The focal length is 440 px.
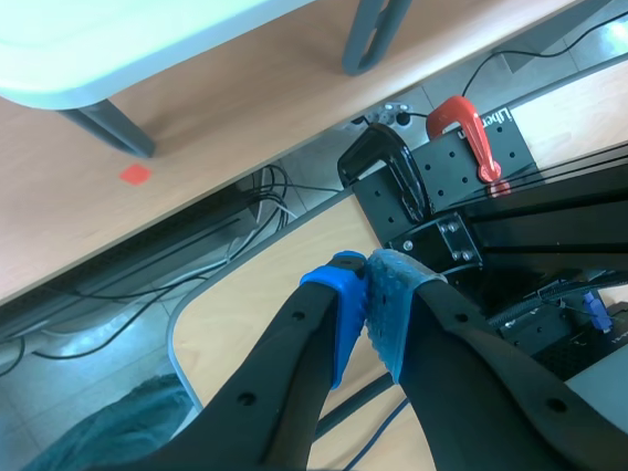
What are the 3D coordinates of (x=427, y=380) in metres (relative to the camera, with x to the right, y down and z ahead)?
(0.026, 0.034, 0.098)

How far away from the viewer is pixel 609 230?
0.771 feet

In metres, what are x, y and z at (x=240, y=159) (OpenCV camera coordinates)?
(-0.076, -0.078, 0.457)

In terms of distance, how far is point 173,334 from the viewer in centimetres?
43.8

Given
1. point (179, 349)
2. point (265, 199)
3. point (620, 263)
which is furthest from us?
point (265, 199)

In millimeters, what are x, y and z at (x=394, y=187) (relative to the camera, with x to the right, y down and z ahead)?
(83, -49, 450)

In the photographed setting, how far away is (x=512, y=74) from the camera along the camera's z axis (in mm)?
1225

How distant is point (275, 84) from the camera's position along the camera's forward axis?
0.462 m

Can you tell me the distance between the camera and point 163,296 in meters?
1.169

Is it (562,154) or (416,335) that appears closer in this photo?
(416,335)

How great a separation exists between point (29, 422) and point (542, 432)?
141.1cm

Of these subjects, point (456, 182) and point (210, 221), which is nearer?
point (456, 182)

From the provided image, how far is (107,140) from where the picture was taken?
38.5cm

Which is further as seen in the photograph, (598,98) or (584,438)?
(598,98)

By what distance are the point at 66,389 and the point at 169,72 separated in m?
1.033

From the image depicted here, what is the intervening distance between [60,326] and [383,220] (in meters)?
1.019

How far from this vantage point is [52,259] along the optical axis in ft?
1.437

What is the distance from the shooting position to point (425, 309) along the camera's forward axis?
0.098 metres

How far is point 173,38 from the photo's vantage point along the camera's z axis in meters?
0.238

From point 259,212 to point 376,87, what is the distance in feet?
1.920

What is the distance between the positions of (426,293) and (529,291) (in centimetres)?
32.6

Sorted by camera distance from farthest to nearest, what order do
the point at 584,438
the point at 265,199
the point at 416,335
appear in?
the point at 265,199
the point at 416,335
the point at 584,438

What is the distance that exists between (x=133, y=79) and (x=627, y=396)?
18.66 inches
